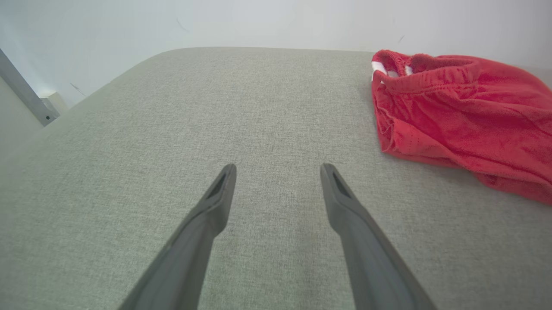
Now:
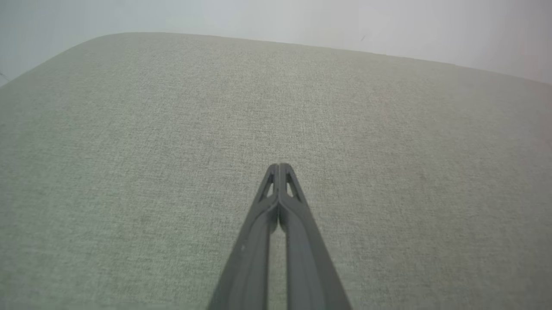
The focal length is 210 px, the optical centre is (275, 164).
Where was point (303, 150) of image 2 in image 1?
[354, 139]
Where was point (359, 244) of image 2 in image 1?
[410, 219]
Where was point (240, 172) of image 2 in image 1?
[300, 157]
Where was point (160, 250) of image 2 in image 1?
[241, 216]
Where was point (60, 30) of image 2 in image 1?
[124, 48]
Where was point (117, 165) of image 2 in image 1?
[200, 151]
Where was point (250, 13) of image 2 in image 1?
[290, 25]
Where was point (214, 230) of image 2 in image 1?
[282, 202]
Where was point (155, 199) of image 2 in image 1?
hidden
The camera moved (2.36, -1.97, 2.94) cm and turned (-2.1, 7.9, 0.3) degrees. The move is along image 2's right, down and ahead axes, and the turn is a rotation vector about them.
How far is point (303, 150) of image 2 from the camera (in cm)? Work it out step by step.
In image 1: (354, 139)
Lens distortion: small
Corrected for the turn = (354, 139) rotated by (2.1, -7.9, -0.3) degrees = (323, 132)
Shift in x = 323 - 303 = 20 px
Pixels from centre = 323 - 275 = 48 px
Depth = (focal length × move right - pixels from centre × move ahead) / shift = (210 × 2.36 - 48 × 2.94) / 20 = (495.6 - 141.12) / 20 = 354.48 / 20 = 17.7 cm
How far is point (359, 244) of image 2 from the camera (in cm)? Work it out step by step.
In image 1: (410, 219)
Lens distortion: small
Corrected for the turn = (410, 219) rotated by (2.1, -7.9, -0.3) degrees = (372, 207)
Shift in y = 207 - 244 = -37 px
Pixels from centre = 207 - 164 = 43 px
Depth = (focal length × move down - pixels from centre × move ahead) / shift = (210 × (-1.97) - 43 × 2.94) / (-37) = (-413.7 - 126.42) / (-37) = -540.12 / (-37) = 14.6 cm
